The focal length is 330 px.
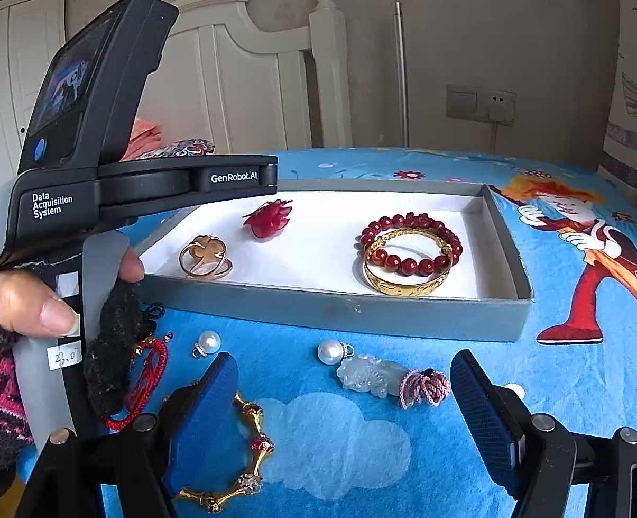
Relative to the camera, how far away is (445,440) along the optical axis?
0.121 meters

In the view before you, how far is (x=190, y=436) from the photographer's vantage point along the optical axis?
2.94 inches

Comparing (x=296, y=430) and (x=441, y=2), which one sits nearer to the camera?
(x=296, y=430)

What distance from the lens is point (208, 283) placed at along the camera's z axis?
19.3 cm

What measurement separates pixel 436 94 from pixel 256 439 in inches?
32.67

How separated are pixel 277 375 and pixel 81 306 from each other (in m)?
0.106

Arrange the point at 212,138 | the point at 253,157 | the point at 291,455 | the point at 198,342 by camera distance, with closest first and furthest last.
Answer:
the point at 291,455, the point at 253,157, the point at 198,342, the point at 212,138

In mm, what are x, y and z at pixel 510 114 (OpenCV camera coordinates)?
(458, -362, 640)

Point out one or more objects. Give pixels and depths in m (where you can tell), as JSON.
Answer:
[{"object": "gold bamboo bracelet", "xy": [242, 464]}, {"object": "jade pendant", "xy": [368, 378], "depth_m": 0.146}, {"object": "red cord", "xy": [144, 385]}, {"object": "gold bangle", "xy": [409, 272]}]

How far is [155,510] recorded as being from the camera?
0.044 m

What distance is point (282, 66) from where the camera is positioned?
32.06 inches

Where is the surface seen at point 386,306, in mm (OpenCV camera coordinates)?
(35, 25, 165)

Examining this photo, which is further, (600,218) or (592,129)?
(592,129)

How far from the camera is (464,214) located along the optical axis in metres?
0.287

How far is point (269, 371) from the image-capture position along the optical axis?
17.0 centimetres

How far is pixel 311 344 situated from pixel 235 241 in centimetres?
14.6

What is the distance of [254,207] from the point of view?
13.32 inches

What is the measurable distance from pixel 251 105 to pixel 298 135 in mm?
195
